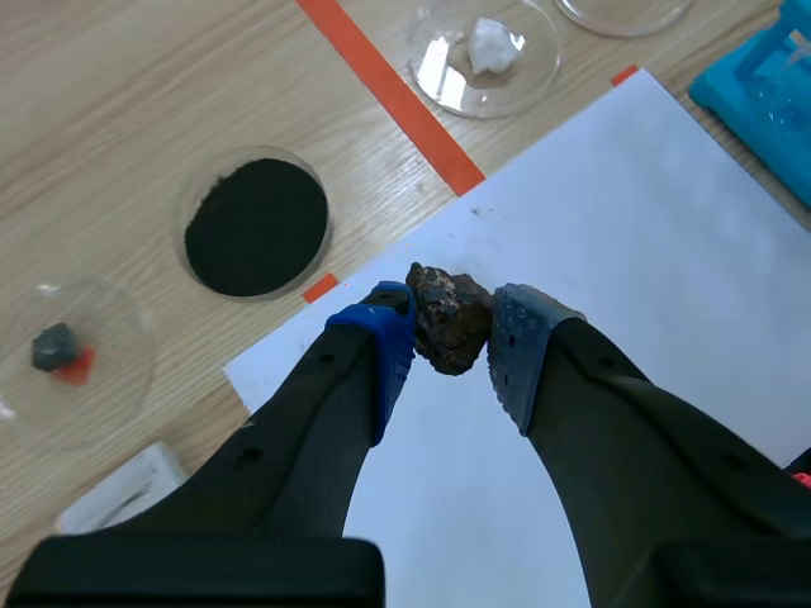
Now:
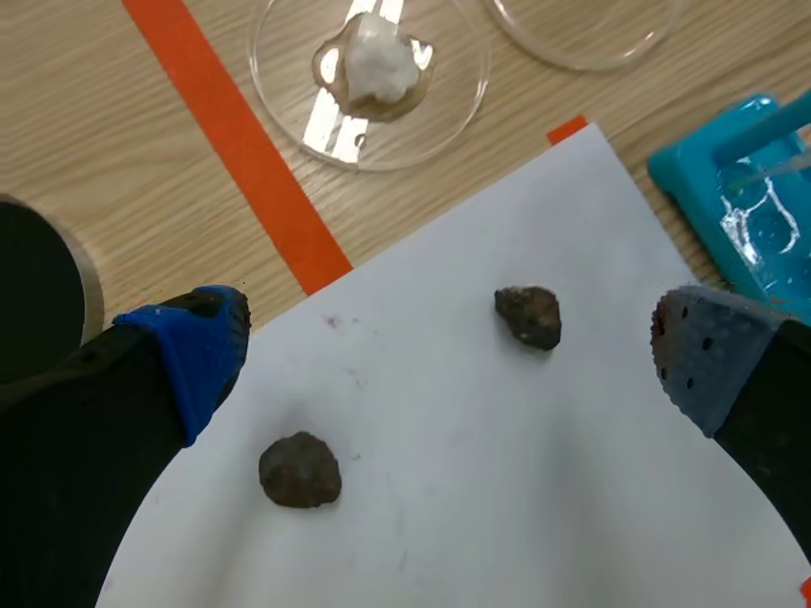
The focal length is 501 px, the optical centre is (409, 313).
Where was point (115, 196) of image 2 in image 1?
[334, 150]
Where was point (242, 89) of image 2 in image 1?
[404, 78]
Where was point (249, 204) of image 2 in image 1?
[415, 145]
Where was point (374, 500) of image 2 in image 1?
hidden
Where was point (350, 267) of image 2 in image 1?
[484, 178]
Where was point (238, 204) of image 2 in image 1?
[408, 146]
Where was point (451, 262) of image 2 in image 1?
[552, 168]
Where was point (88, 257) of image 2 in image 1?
[322, 184]
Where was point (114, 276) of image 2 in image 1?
[337, 196]
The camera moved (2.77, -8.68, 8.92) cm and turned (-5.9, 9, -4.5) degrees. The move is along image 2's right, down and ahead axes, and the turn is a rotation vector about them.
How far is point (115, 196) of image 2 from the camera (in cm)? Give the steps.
Same point in image 1: (334, 150)
Lens distortion: small
Corrected for the turn = (334, 150) rotated by (5.9, -9, 4.5) degrees = (262, 74)
Parallax in x = 262 - 115 = 147 px
Pixels from centre = 262 - 409 = -147 px
Depth = (focal length * move right - pixels from centre * move ahead) / parallax = (501 * 2.77 - (-147) * 8.92) / 147 = (1387.77 - (-1311.24)) / 147 = 2699.01 / 147 = 18.4 cm
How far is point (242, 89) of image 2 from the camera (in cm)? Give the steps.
Same point in image 1: (404, 78)
Lens distortion: small
Corrected for the turn = (404, 78) rotated by (5.9, -9, 4.5) degrees = (344, 6)
Parallax in x = 344 - 242 = 102 px
Pixels from centre = 344 - 409 = -65 px
Depth = (focal length * move right - pixels from centre * move ahead) / parallax = (501 * 2.77 - (-65) * 8.92) / 102 = (1387.77 - (-579.8)) / 102 = 1967.57 / 102 = 19.3 cm
